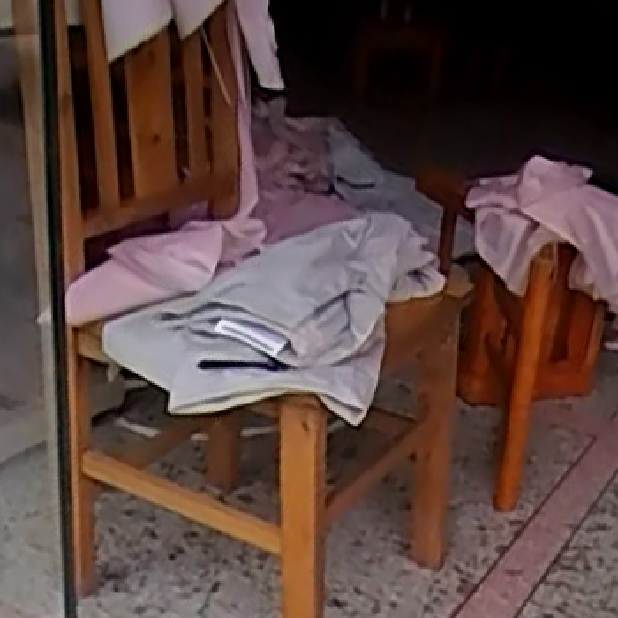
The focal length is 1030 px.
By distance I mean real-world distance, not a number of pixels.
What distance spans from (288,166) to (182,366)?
170.3 centimetres

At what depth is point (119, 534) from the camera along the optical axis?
1422 mm

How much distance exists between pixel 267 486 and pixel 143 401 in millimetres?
279

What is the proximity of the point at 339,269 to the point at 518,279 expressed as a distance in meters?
0.58

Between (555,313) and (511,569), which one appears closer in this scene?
(511,569)

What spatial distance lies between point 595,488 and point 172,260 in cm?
76.9

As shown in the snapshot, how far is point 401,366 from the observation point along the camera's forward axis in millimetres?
1346

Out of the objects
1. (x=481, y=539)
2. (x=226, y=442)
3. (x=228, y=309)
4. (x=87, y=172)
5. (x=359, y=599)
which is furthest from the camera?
(x=226, y=442)

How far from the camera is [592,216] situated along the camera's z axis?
1.62m

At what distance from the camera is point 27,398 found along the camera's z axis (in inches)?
63.91

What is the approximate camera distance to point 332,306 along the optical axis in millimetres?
1091

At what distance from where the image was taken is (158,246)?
1.20m

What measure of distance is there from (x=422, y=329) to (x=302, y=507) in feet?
1.03

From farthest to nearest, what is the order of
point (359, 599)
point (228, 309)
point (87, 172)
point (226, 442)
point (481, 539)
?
point (226, 442), point (481, 539), point (359, 599), point (87, 172), point (228, 309)

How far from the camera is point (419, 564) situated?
54.06 inches

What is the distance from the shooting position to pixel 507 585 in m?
1.35

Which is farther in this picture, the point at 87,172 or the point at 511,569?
the point at 511,569

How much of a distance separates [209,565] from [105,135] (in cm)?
58.4

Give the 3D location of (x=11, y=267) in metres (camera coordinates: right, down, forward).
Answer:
(-0.454, -0.063, 1.612)

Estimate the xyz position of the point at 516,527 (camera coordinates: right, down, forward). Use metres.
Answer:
(0.297, 0.313, 1.452)

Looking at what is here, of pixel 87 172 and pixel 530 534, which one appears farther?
pixel 530 534

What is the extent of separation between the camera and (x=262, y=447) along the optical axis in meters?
1.57

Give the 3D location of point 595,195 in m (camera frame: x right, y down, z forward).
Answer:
(0.459, -0.182, 1.622)
